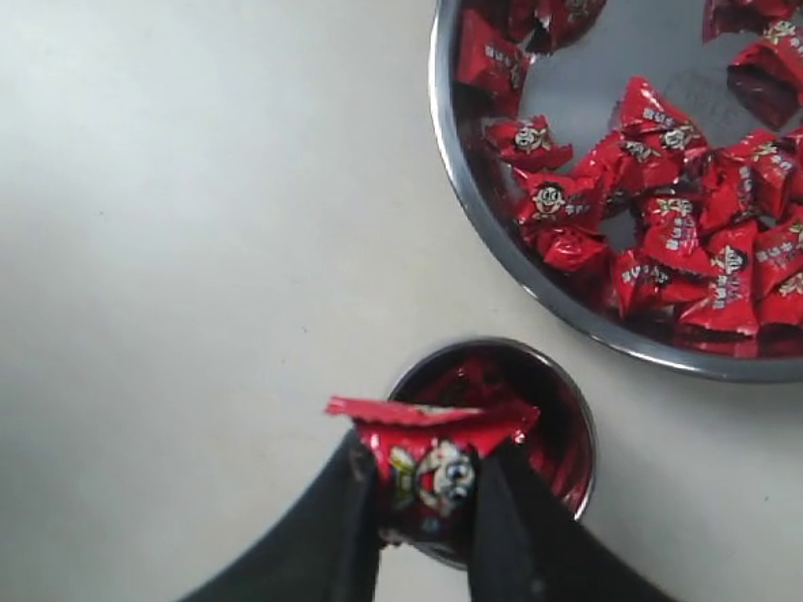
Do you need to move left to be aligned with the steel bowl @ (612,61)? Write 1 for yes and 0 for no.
0
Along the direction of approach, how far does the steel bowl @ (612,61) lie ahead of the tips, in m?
About 0.208 m
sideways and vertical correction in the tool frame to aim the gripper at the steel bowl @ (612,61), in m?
0.081 m to the right, then 0.066 m up
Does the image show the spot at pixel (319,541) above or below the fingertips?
Below
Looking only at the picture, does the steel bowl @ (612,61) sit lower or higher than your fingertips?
Higher
